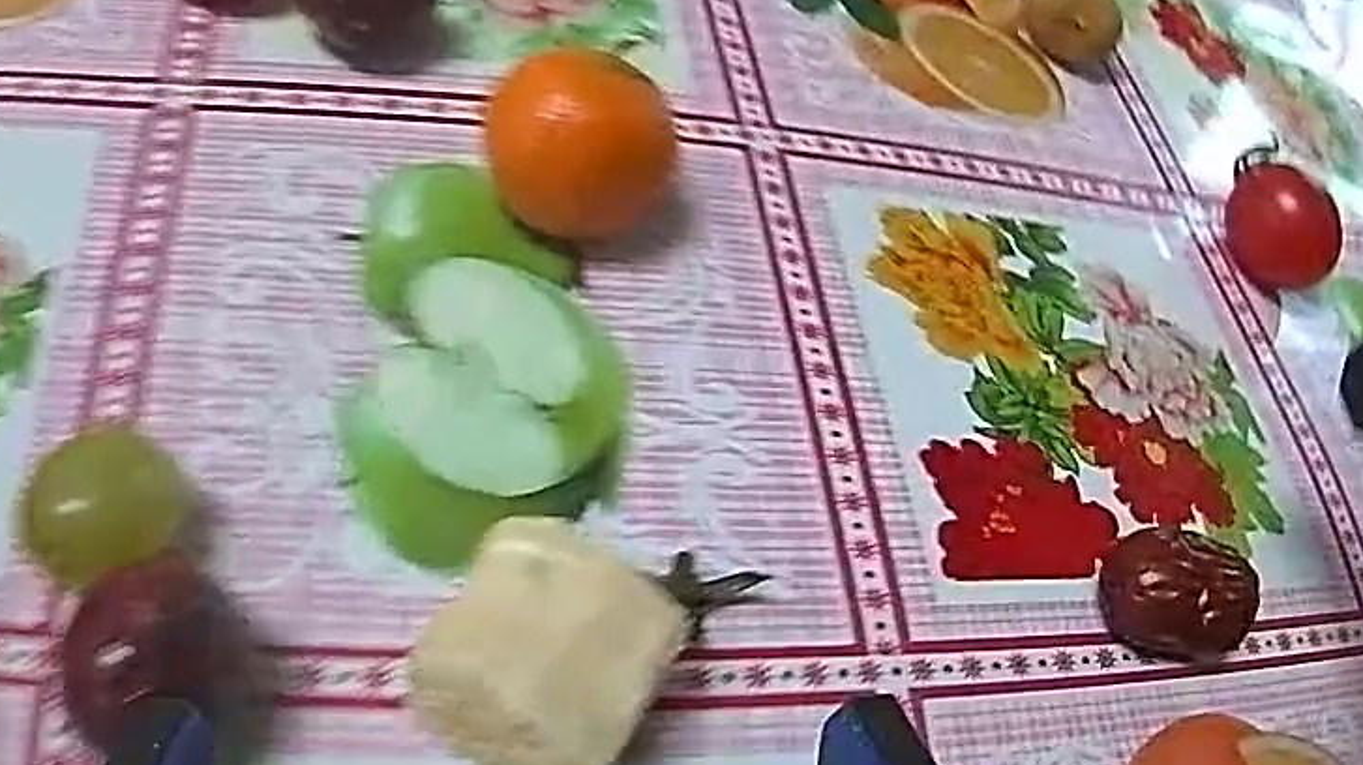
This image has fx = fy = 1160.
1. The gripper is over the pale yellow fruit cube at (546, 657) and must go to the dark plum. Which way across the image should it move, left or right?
Left.
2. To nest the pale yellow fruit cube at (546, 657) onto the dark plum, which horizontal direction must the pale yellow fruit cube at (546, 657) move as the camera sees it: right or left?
Left.
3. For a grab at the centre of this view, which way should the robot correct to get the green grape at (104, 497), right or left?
Left.
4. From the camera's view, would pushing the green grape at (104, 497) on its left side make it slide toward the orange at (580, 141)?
Yes.
